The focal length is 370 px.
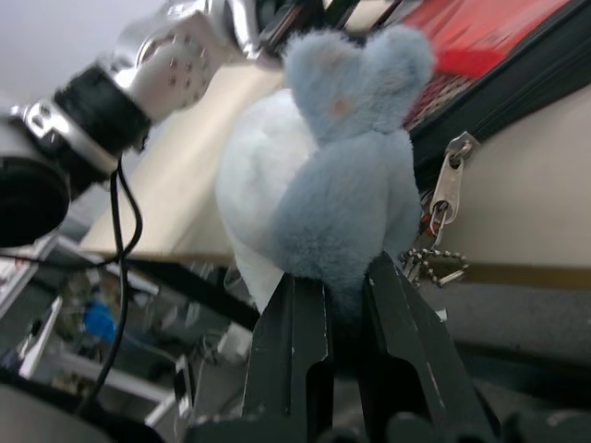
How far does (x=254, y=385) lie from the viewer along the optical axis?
0.058 m

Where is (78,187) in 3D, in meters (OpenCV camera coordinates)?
(-0.149, -0.023, 0.253)

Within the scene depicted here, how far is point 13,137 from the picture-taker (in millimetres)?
221

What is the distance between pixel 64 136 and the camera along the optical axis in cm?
22.9

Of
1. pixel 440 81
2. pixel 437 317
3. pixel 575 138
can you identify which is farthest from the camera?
pixel 440 81

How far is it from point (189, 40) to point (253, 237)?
0.216 m

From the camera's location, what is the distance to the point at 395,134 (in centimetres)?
8.0

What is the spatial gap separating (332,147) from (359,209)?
1.4cm

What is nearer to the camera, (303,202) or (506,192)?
(303,202)

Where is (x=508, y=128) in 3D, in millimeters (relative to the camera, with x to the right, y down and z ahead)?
(92, -39, 153)

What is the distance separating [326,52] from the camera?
74mm

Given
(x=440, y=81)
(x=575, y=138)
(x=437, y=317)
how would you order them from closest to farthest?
(x=437, y=317)
(x=575, y=138)
(x=440, y=81)

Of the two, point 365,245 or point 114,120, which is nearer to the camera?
point 365,245

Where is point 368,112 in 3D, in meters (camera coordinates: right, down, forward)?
(0.016, -0.023, 0.077)

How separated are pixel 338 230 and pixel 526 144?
0.378 ft

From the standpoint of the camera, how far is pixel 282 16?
0.224 m

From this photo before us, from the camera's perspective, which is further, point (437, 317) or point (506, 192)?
point (506, 192)

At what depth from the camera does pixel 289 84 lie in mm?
78

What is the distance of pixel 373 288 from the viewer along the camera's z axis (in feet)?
0.223

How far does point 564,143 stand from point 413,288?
108 millimetres

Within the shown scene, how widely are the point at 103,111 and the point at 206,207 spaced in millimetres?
136

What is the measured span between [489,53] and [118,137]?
221 mm

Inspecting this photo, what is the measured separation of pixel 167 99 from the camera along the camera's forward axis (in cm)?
25.4
